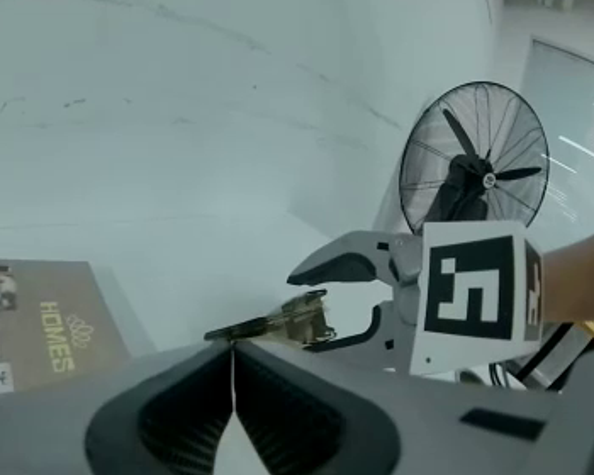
What's the length of the vector from the clip @ (282,323) to the spot at pixel (386,311)?
A. 9.5 cm
B. 6.1 cm
Answer: A
How far into the scene is the clip @ (282,323), counting from the camera?
A. 15.3 cm
B. 9.6 cm
C. 24.4 cm
Answer: C
Pick the farther one: the spot at pixel (426,165) or the spot at pixel (311,279).
A. the spot at pixel (311,279)
B. the spot at pixel (426,165)
Answer: B
From where this photo was taken, how far away is the spot at pixel (185,180)?
A. 12.3 cm
B. 70.3 cm
C. 39.3 cm
D. 22.0 cm
Answer: C
Which one's further back, the spot at pixel (179,285) or the spot at pixel (277,194)?
A. the spot at pixel (277,194)
B. the spot at pixel (179,285)
Answer: A
The spot at pixel (394,273): more than 53 cm from the lens or not?
A. Yes
B. No
Answer: B
